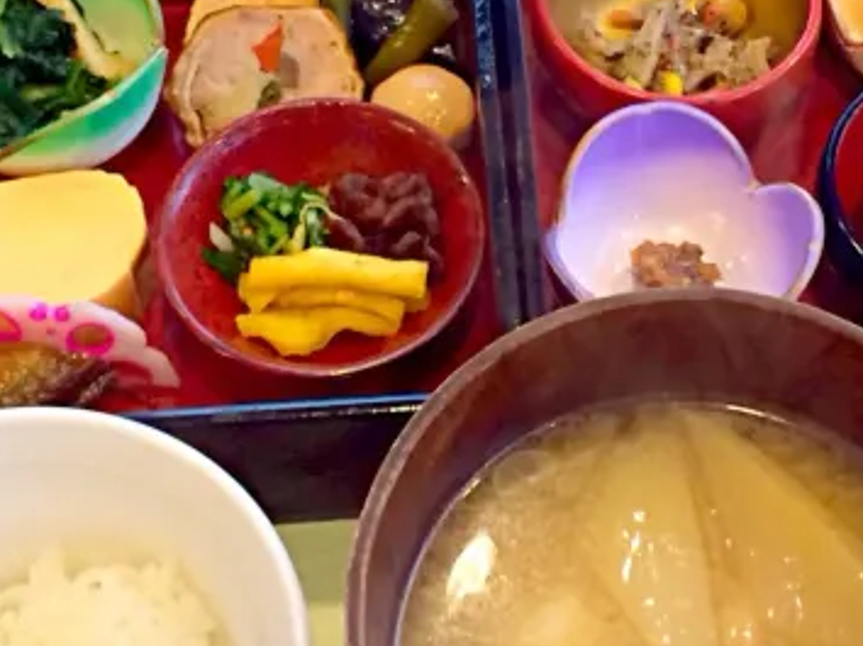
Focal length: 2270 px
Which sits closer to the camera, pixel (849,596) or the small red bowl at (315,164), in this frame?
pixel (849,596)
Not the pixel distance, the real one: how far is the small red bowl at (315,164) from the green leaf-shaped dish at (101,8)? Roughly is fine. Spell it out.
seven centimetres
How far does the green leaf-shaped dish at (101,8) lie from the point of view of this shot? Roughly is fine. Spell it out.
forty-eight centimetres
What's the depth to pixel (42,505)? Roughly is fine. Spell it out.
thirty-eight centimetres
Quick check: how far is pixel (849,596) from pixel (42,505)? Roughly is fine. Spell it out.
fourteen centimetres
what is distance of pixel (64,486) to the camera
Roughly is fine. Spell it out.
thirty-eight centimetres
depth of pixel (354,442)
Roughly is fine. Spell it out.
forty centimetres
Using depth, how far is pixel (354,442) from pixel (64,486)? Roughly is fine. Spell it out.
five centimetres
